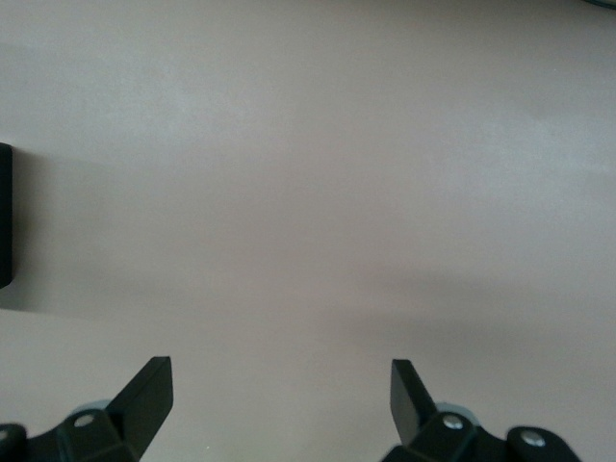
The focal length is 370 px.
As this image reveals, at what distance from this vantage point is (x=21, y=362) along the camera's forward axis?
606 mm

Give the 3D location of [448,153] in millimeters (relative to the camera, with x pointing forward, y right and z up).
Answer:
(549, 203, 117)

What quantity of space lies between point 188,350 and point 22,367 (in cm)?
27.7

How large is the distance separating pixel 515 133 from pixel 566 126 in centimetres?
7.5

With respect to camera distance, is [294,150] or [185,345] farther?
[185,345]

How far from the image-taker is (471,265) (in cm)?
57.4

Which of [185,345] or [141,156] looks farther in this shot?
[185,345]

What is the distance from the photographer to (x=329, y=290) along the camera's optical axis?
1.911 feet

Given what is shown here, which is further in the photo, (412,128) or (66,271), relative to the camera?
(66,271)

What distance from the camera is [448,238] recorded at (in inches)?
22.37

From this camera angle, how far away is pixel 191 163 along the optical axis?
0.56m

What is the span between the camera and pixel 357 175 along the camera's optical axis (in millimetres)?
556

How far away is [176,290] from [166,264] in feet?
0.14

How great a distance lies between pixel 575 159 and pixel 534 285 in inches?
7.82

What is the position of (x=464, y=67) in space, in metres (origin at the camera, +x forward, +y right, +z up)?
(0.530, 0.221, 0.236)

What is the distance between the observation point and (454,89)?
53.5 centimetres

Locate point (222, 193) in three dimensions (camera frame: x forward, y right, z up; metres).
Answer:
(0.562, -0.132, 0.058)

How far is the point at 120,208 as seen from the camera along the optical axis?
56.7 cm

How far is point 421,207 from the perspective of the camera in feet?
1.84

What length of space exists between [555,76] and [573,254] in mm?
267

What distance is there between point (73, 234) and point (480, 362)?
676 mm
